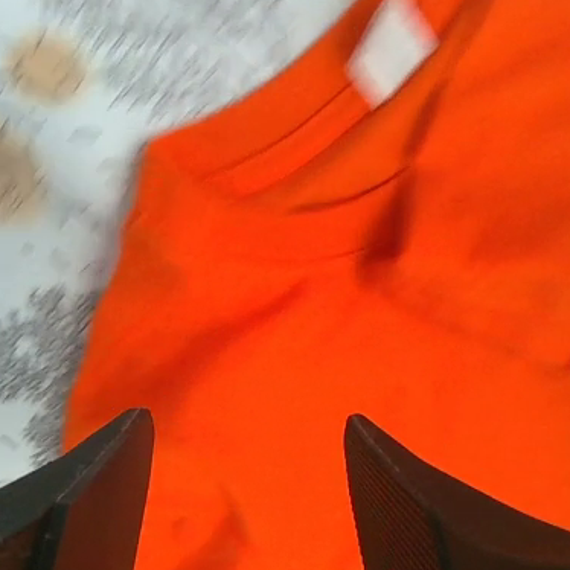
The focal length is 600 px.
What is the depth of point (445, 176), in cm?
21.7
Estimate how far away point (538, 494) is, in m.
0.282
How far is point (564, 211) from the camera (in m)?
0.233
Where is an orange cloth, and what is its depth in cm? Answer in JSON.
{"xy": [489, 264], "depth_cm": 22.8}
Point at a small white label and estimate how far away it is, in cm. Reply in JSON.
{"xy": [398, 43], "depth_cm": 20.4}
